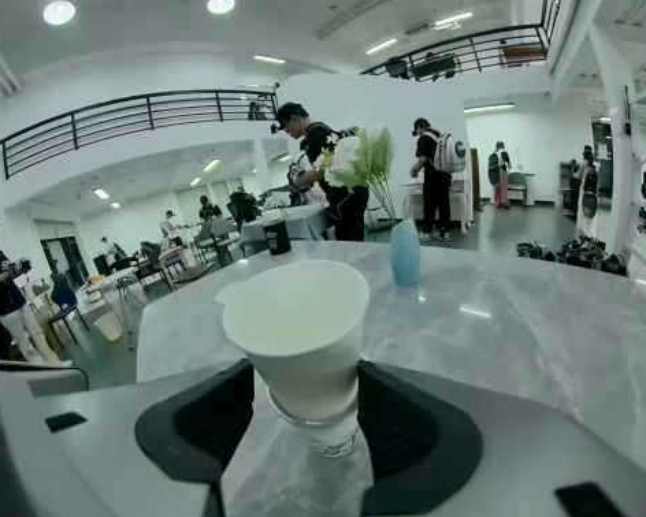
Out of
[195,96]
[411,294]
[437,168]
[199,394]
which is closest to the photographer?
[199,394]

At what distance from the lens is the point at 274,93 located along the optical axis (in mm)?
4399

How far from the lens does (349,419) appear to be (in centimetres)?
10.0

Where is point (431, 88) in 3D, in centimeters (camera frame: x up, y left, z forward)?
(264.8, -174.8, 254.0)

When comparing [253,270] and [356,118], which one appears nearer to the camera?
[253,270]

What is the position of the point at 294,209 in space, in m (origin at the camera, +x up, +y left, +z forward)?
(0.430, 0.244, 1.786)

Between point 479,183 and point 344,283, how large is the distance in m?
5.149

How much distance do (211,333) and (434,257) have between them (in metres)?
0.514

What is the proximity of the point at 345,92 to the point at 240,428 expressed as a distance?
179.10 inches

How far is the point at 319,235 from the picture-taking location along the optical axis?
4.991ft

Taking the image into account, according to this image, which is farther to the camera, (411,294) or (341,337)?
(411,294)

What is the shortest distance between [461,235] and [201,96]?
552.3 centimetres

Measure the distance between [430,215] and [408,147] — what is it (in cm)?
133.1

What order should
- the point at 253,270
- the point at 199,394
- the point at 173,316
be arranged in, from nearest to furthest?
1. the point at 199,394
2. the point at 173,316
3. the point at 253,270

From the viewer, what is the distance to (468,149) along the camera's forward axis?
2583 mm

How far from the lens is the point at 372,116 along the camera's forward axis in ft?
10.455

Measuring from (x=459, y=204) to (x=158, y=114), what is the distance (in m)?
5.471

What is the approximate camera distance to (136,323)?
75.78 inches

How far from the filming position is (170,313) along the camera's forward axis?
427 millimetres

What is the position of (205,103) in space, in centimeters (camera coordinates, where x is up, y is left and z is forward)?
(337.4, 243.5, 342.4)

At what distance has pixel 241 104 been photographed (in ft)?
13.008

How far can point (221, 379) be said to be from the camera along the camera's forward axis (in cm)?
6.9

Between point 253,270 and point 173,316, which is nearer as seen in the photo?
point 173,316
